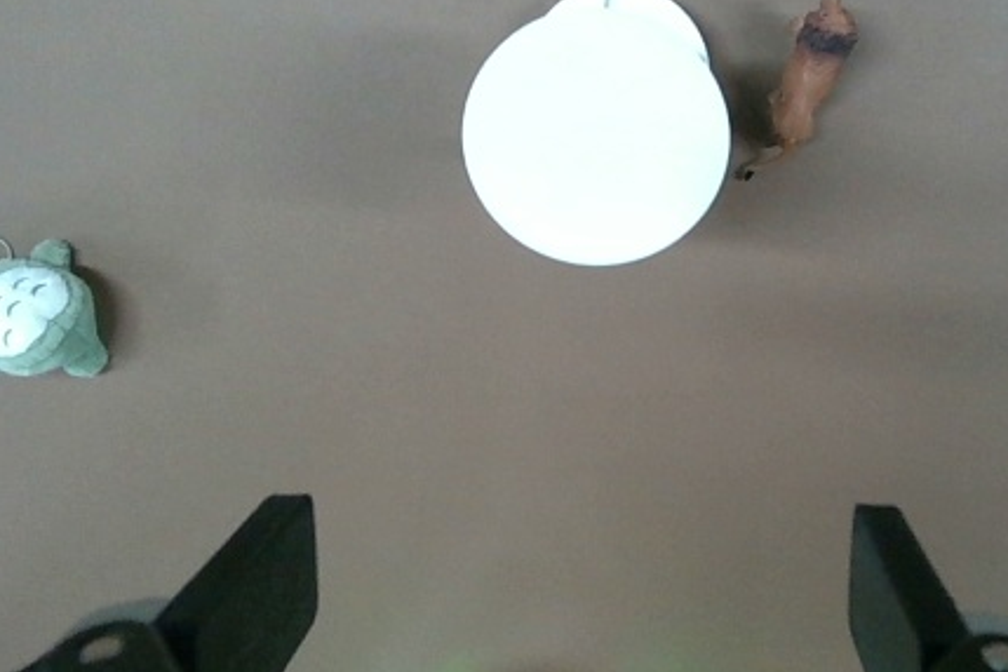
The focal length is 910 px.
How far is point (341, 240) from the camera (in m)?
0.638
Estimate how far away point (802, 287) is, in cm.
63.7
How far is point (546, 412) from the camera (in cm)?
66.0
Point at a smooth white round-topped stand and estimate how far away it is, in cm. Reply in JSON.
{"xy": [595, 118], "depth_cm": 38.8}
